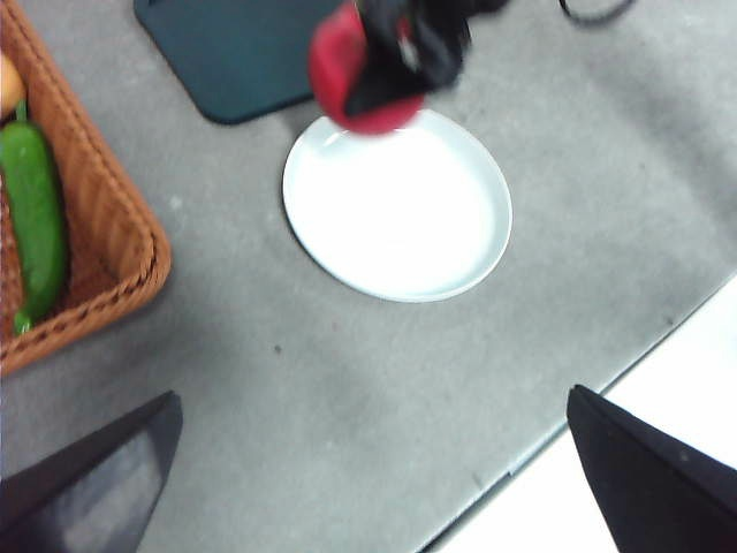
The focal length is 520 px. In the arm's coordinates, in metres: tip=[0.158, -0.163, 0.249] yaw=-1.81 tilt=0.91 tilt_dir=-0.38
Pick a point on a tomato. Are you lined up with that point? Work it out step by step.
Tomato: pixel (340, 75)
Going straight down, the gripper lands at: (311, 520)
Gap right in the picture ≈ -0.007 m (measured in the arm's xy plane; from this camera angle, the point appears right of the landing spot)
Gap up in the picture ≈ 0.226 m
Picture right, in the arm's axes = (cos(yaw), sin(yaw)) = (cos(-1.81), sin(-1.81)) = (-0.237, -0.972)
Picture up, in the arm's axes = (-sin(yaw), cos(yaw)) = (0.972, -0.237)
Move = gap right * picture right + gap up * picture up = -0.007 * (-0.237, -0.972) + 0.226 * (0.972, -0.237) = (0.221, -0.047) m
New position = tip + move = (0.158, -0.163) + (0.221, -0.047) = (0.379, -0.210) m
Length of the move = sqrt(0.221^2 + (-0.047)^2) = 0.226 m
Lined up (within 0.02 m)? 0.226 >= 0.02, so no
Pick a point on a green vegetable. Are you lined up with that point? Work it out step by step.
Green vegetable: pixel (35, 220)
Going straight down, the gripper lands at: (311, 520)
Gap right in the picture ≈ -0.185 m
Gap up in the picture ≈ 0.163 m
Picture right, in the arm's axes = (cos(yaw), sin(yaw)) = (cos(-1.81), sin(-1.81)) = (-0.237, -0.972)
Picture up, in the arm's axes = (-sin(yaw), cos(yaw)) = (0.972, -0.237)
Move = gap right * picture right + gap up * picture up = -0.185 * (-0.237, -0.972) + 0.163 * (0.972, -0.237) = (0.202, 0.141) m
New position = tip + move = (0.158, -0.163) + (0.202, 0.141) = (0.360, -0.022) m
Length of the move = sqrt(0.202^2 + 0.141^2) = 0.246 m
Lined up (within 0.02 m)? 0.246 >= 0.02, so no
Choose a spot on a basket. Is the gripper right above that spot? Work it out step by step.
Basket: pixel (109, 220)
Going straight down, the gripper lands at: (311, 520)
Gap right in the picture ≈ -0.138 m
Gap up in the picture ≈ 0.162 m
Picture right, in the arm's axes = (cos(yaw), sin(yaw)) = (cos(-1.81), sin(-1.81)) = (-0.237, -0.972)
Picture up, in the arm's axes = (-sin(yaw), cos(yaw)) = (0.972, -0.237)
Move = gap right * picture right + gap up * picture up = -0.138 * (-0.237, -0.972) + 0.162 * (0.972, -0.237) = (0.190, 0.096) m
New position = tip + move = (0.158, -0.163) + (0.190, 0.096) = (0.348, -0.067) m
Length of the move = sqrt(0.190^2 + 0.096^2) = 0.213 m
Lined up (within 0.02 m)? 0.213 >= 0.02, so no
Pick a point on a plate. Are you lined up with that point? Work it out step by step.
Plate: pixel (403, 220)
Going straight down, the gripper lands at: (311, 520)
Gap right in the picture ≈ 0.059 m
Gap up in the picture ≈ 0.220 m
Picture right, in the arm's axes = (cos(yaw), sin(yaw)) = (cos(-1.81), sin(-1.81)) = (-0.237, -0.972)
Picture up, in the arm's axes = (-sin(yaw), cos(yaw)) = (0.972, -0.237)
Move = gap right * picture right + gap up * picture up = 0.059 * (-0.237, -0.972) + 0.220 * (0.972, -0.237) = (0.200, -0.109) m
New position = tip + move = (0.158, -0.163) + (0.200, -0.109) = (0.358, -0.272) m
Length of the move = sqrt(0.200^2 + (-0.109)^2) = 0.228 m
Lined up (within 0.02 m)? 0.228 >= 0.02, so no
